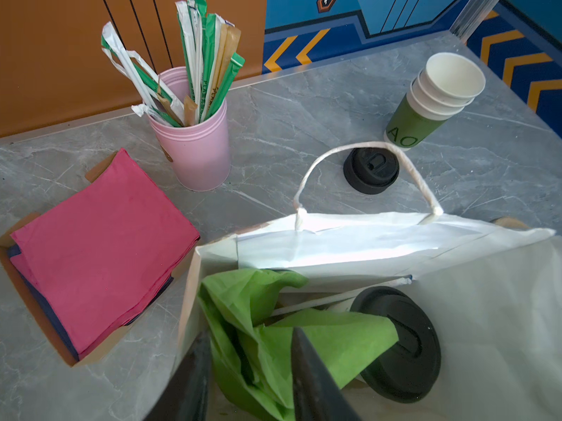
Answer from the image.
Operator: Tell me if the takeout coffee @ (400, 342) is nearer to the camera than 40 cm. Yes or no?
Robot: Yes.
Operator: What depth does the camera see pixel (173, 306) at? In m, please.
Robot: 0.338 m.
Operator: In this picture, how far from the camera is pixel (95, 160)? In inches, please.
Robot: 15.9 in.
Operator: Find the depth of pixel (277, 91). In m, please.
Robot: 0.530 m.
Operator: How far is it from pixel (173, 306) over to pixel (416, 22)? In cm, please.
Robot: 84.4 cm.
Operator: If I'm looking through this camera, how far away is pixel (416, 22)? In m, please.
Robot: 0.658 m.
